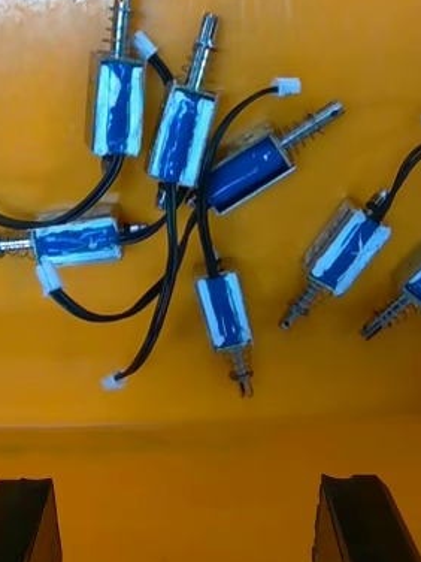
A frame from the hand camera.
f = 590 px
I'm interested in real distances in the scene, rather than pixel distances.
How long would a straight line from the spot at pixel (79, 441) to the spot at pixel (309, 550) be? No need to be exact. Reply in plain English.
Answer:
Close to 4 inches.
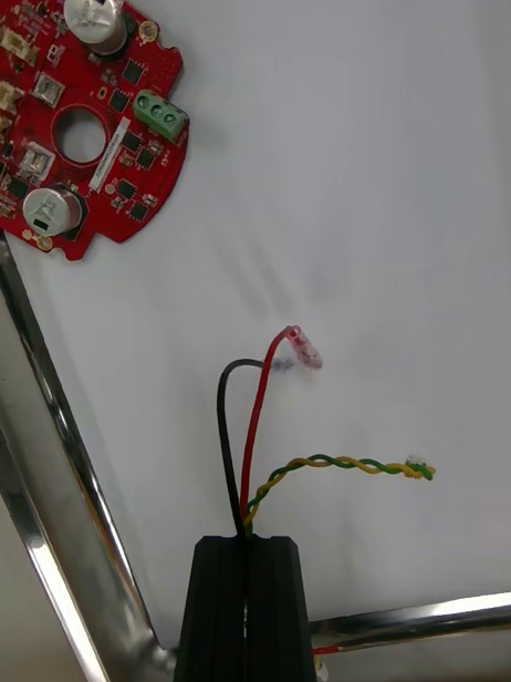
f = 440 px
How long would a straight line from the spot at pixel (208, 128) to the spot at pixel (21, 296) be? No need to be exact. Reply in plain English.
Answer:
Close to 4 inches.
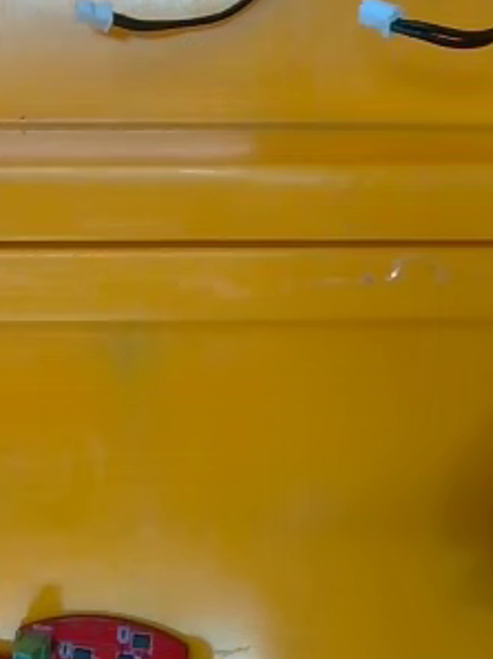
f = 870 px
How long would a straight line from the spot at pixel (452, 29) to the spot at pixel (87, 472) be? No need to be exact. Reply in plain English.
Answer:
Close to 6 inches.
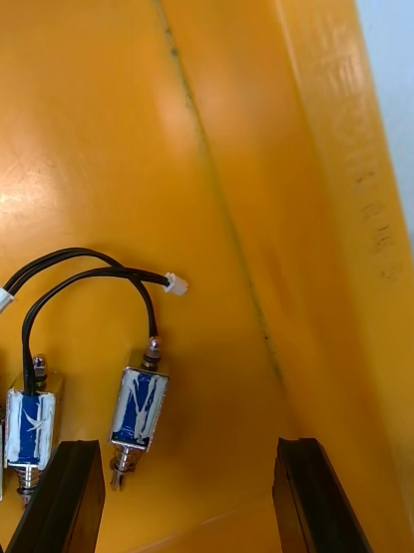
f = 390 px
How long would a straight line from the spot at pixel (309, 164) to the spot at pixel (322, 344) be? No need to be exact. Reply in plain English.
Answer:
Close to 2 inches.
